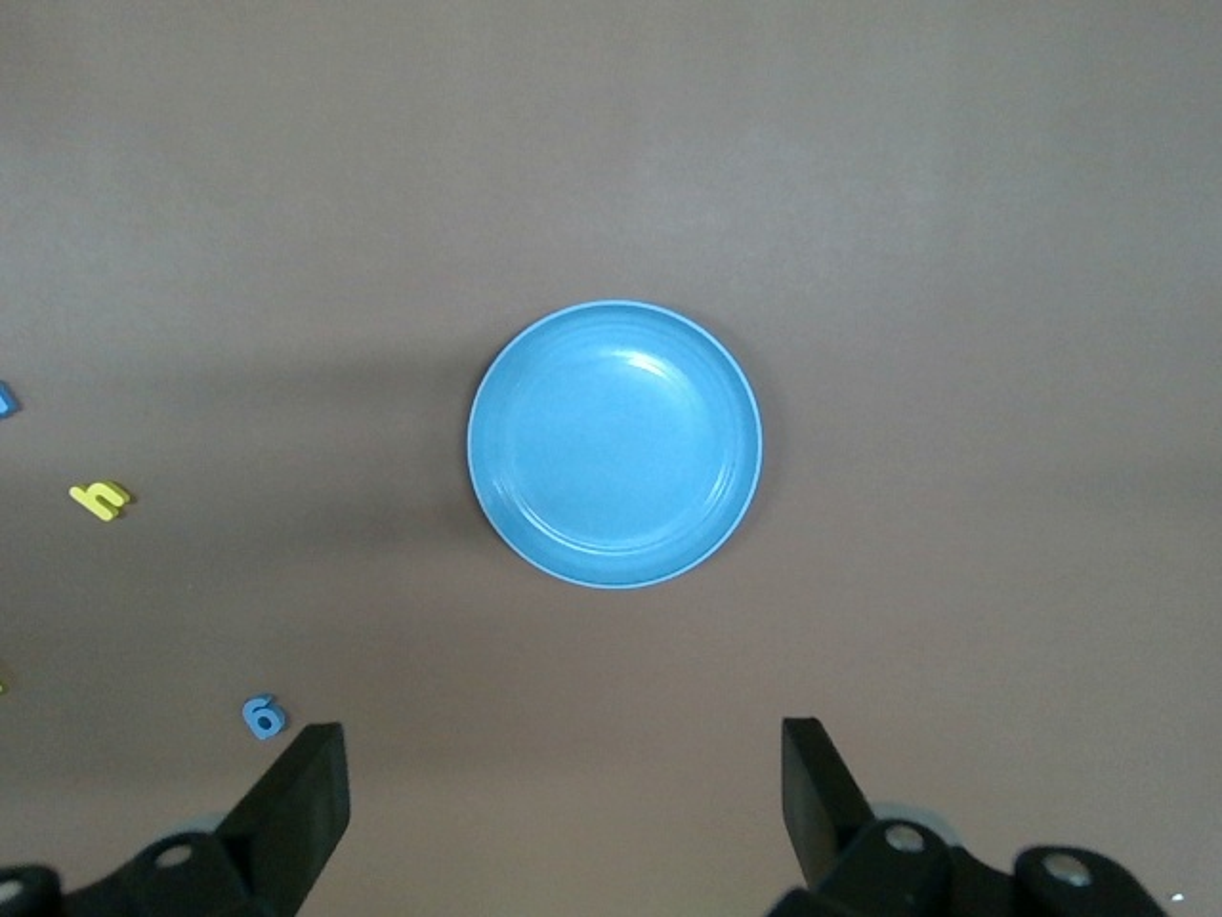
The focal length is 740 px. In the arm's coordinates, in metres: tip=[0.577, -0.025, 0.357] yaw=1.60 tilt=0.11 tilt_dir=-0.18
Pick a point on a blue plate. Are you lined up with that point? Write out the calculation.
Blue plate: at (617, 440)
Spot straight below the gripper: (604, 435)
Error right in the image ≈ 0.009 m
Error up in the image ≈ -0.003 m
Image right, in the arm's axes = (cos(yaw), sin(yaw)) = (cos(1.60), sin(1.60)) = (-0.029, 1.000)
Image up, in the arm's axes = (-sin(yaw), cos(yaw)) = (-1.000, -0.029)
Move = error right * image right + error up * image up = 0.009 * (-0.029, 1.000) + (-0.003) * (-1.000, -0.029) = (0.003, 0.009) m
Target = tip + move = (0.577, -0.025) + (0.003, 0.009) = (0.580, -0.016) m
Length of the move = sqrt(0.003^2 + 0.009^2) = 0.009 m
Lined up (within 0.02 m)? 0.009 < 0.02, so yes
